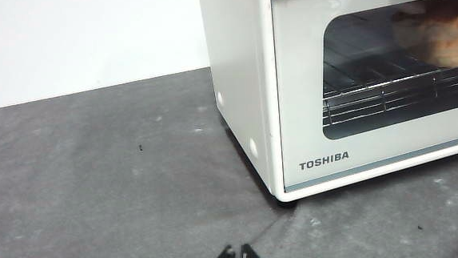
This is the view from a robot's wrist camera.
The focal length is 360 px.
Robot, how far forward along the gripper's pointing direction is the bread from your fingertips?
185mm

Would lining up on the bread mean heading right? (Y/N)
Y

